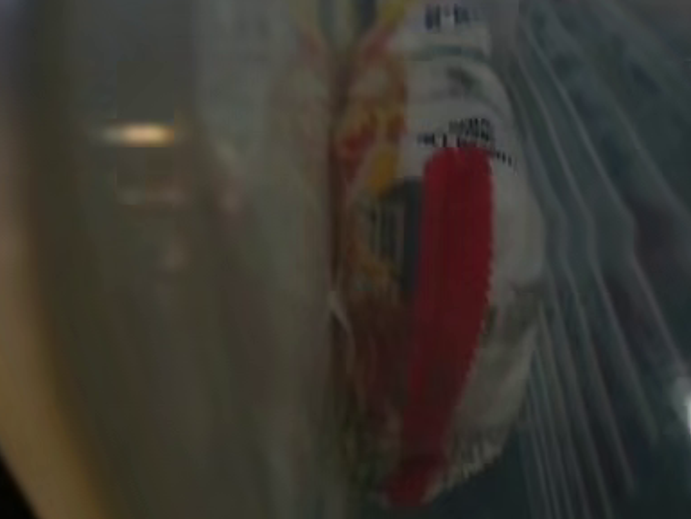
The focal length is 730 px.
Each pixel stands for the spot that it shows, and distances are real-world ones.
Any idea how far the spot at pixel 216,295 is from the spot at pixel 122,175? About 3.7 centimetres
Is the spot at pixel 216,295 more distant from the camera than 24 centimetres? No
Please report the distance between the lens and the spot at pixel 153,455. About 14.8 centimetres
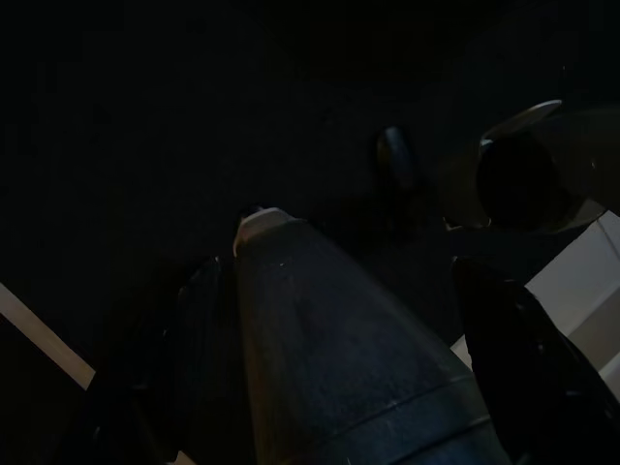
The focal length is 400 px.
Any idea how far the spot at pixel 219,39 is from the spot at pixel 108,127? About 21.2 centimetres
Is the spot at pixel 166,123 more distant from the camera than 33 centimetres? Yes
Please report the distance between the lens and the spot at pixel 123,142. About 59.2 centimetres
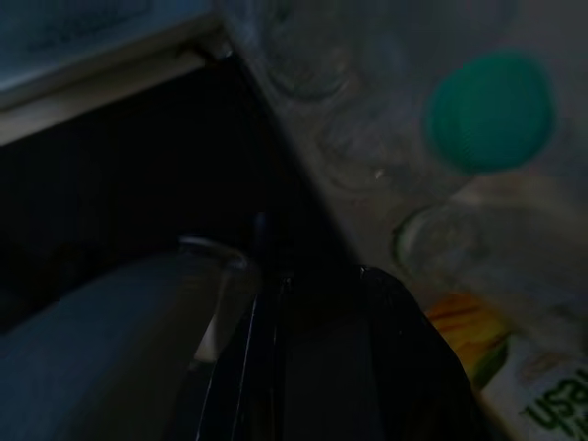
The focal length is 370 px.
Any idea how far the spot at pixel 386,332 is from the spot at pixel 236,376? About 3.2 centimetres
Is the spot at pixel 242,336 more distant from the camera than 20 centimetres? No
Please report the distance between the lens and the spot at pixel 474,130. About 8.3 centimetres
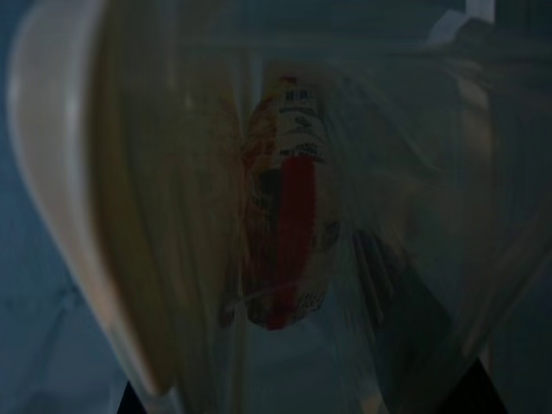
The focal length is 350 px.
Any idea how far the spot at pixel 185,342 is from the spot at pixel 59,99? About 18.2 centimetres
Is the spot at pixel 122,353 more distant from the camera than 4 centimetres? Yes
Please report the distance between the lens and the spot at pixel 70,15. About 20.0 centimetres
